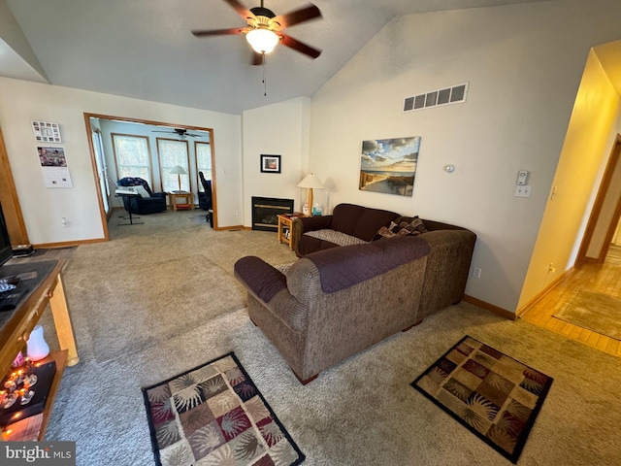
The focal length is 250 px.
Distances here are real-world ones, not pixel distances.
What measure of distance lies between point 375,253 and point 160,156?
795cm

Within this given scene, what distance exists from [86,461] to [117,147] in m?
7.73

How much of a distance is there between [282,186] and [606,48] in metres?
4.29

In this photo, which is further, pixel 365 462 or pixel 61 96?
pixel 61 96

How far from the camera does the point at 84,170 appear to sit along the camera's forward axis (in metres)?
3.87

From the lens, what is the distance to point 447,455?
1205 millimetres

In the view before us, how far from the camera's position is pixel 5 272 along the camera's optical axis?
1.37 meters

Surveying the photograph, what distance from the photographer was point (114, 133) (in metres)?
6.53

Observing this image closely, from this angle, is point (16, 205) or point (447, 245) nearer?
point (447, 245)

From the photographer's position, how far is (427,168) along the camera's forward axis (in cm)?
287

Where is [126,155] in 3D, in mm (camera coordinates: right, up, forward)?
(-5106, 2142, 6859)

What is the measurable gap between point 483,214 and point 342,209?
1.82 metres

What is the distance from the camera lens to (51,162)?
362cm

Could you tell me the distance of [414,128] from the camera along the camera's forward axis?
9.70ft

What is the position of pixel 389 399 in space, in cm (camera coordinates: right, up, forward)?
(48, -100, 149)

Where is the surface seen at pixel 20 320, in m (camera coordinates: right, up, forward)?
(-1.20, -0.36, 1.02)

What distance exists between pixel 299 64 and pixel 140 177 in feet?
19.8

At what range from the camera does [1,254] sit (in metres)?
1.29

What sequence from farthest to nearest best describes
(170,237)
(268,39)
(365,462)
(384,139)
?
(170,237)
(384,139)
(268,39)
(365,462)

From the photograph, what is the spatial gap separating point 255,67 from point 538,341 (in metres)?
4.44

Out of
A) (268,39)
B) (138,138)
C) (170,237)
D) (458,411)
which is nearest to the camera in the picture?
(458,411)

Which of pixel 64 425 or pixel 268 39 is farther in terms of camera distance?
pixel 268 39

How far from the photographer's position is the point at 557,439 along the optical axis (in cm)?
131
